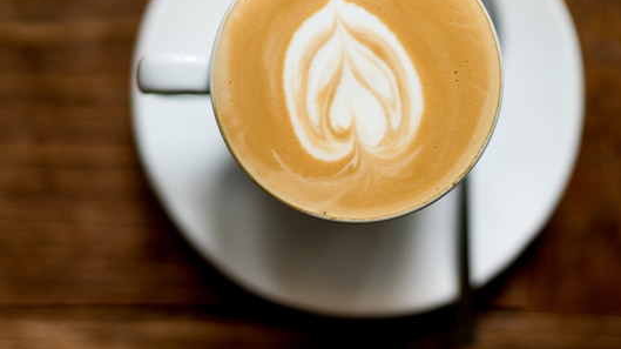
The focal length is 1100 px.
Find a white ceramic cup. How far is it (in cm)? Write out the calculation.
Pixel: (203, 69)
Opposite edges: (140, 66), (492, 129)
Size in the image = √((492 − 140)² + (129 − 66)²) = 358 px
Actual size ≈ 10.9 cm
Distance from the camera = focal length × actual size / size in the image = 1100 × 10.9 / 358 = 33.5 cm
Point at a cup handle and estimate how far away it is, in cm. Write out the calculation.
Pixel: (174, 74)
Opposite edges: (136, 73), (209, 75)
Size in the image = √((209 − 136)² + (75 − 73)²) = 73 px
Actual size ≈ 2.2 cm
Distance from the camera = focal length × actual size / size in the image = 1100 × 2.2 / 73 = 33.2 cm
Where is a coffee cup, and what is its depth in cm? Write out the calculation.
Pixel: (348, 79)
Opposite edges: (136, 72), (499, 82)
Size in the image = √((499 − 136)² + (82 − 72)²) = 363 px
Actual size ≈ 11.0 cm
Distance from the camera = focal length × actual size / size in the image = 1100 × 11.0 / 363 = 33.3 cm
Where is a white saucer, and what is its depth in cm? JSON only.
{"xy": [410, 240], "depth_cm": 37.5}
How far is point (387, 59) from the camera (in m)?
0.33
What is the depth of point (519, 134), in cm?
37.4
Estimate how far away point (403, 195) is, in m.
0.33
